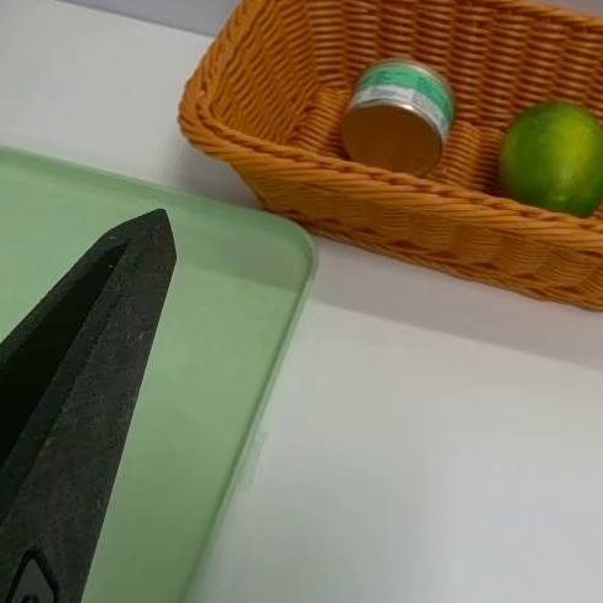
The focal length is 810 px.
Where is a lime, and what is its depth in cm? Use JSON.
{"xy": [554, 145], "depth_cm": 45.3}
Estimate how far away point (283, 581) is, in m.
0.346
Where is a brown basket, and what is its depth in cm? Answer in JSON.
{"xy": [339, 12], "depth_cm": 52.2}
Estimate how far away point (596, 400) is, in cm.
43.6
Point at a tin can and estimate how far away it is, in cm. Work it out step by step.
Location: (399, 105)
Endpoints: (350, 100), (449, 131)
Size in the image = √((449 - 350)² + (131 - 100)²) = 104 px
Physical size ≈ 6.0 cm
Depth = focal length × physical size / size in the image = 810 × 6.0 / 104 = 46.7 cm
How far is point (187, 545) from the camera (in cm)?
34.8
